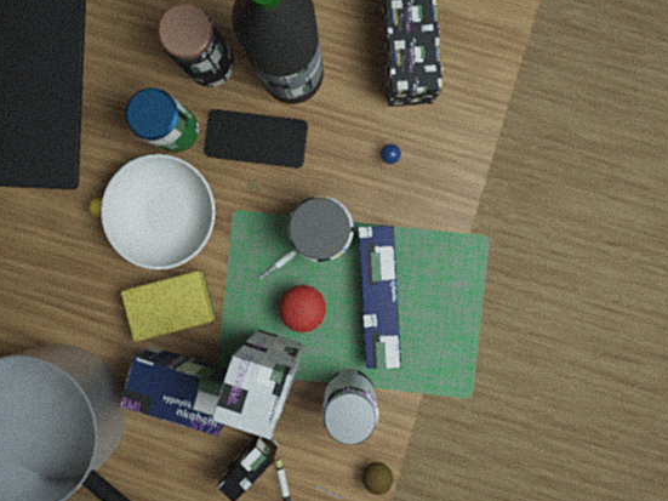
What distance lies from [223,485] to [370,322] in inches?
11.25

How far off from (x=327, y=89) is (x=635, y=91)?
1.23 metres

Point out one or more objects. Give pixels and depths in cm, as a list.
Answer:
- laptop (9, 70): 90.8 cm
- box (411, 35): 81.4 cm
- bowl (158, 211): 91.5 cm

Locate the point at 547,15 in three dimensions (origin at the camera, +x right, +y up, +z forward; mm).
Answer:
(585, 645, 1788)

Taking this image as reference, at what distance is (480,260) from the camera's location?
2.979ft

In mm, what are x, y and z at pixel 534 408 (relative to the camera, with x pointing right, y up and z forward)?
(553, -435, 1809)

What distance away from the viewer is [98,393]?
33.27 inches

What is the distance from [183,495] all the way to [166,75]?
1.958 ft

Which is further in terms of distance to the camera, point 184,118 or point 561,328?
point 561,328

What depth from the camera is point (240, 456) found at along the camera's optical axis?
889mm

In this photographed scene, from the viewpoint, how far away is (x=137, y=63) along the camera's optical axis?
3.005ft

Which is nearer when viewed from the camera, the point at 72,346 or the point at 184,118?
the point at 184,118

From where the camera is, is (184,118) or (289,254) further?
(289,254)

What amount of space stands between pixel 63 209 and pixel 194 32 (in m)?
0.34

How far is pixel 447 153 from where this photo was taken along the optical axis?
90.9 cm

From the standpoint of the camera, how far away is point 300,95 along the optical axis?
0.86 meters

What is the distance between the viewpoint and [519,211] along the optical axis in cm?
180.0

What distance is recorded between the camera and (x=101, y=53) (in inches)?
36.09
